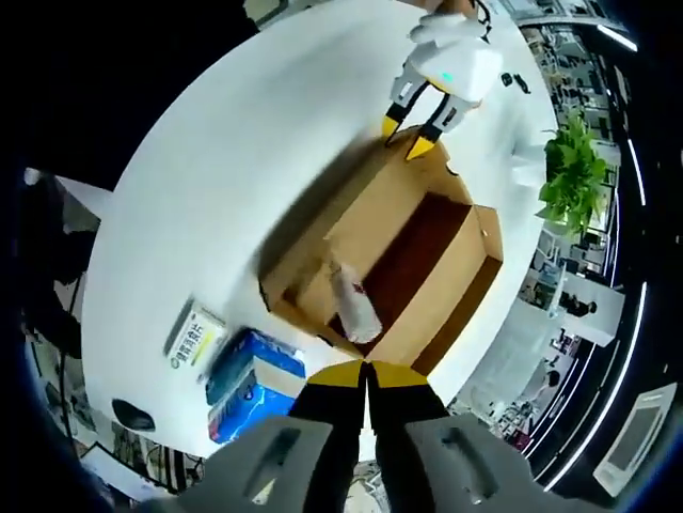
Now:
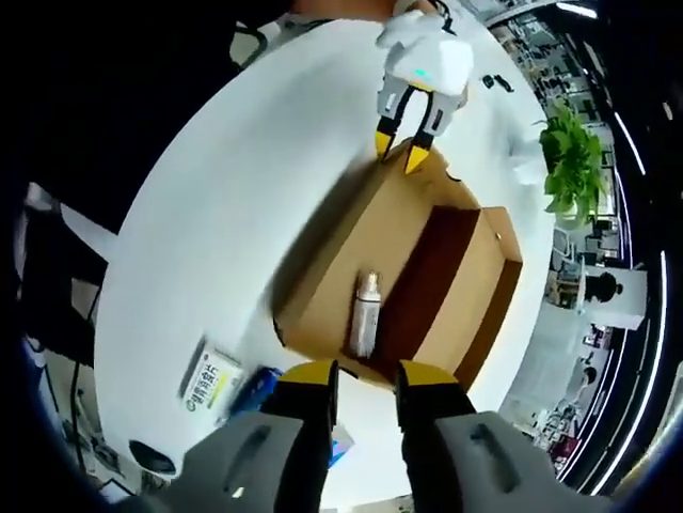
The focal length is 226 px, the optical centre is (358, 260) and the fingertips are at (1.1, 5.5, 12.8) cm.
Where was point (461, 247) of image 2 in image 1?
[447, 237]
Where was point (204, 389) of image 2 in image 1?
[189, 347]
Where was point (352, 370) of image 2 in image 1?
[328, 338]
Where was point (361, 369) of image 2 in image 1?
[336, 338]
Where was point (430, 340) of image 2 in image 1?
[402, 321]
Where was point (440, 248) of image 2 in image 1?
[426, 234]
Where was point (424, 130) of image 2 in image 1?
[433, 124]
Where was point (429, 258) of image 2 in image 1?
[414, 241]
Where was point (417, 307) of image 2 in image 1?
[395, 286]
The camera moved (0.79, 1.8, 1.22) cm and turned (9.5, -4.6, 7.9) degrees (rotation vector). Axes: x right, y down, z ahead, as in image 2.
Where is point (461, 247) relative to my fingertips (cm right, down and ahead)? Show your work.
Match in image 1: (447, 237)
Lens distortion: too large to triangulate
Estimated depth ≈ 30.3 cm
Right of the camera ≈ 15.0 cm
Down from the camera ≈ -1.9 cm
From the fingertips = (right, down, depth) − fingertips = (15.0, -1.9, 30.3) − (1.1, 5.5, 12.8) = (13.9, -7.4, 17.5) cm
Between the fingers? no
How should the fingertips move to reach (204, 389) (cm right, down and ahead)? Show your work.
Match in image 1: (189, 347)
Lens distortion: too large to triangulate
Estimated depth ≈ 20.2 cm
Right of the camera ≈ -19.7 cm
Down from the camera ≈ 16.5 cm
From the fingertips = (right, down, depth) − fingertips = (-19.7, 16.5, 20.2) − (1.1, 5.5, 12.8) = (-20.8, 11.0, 7.4) cm
Between the fingers? no
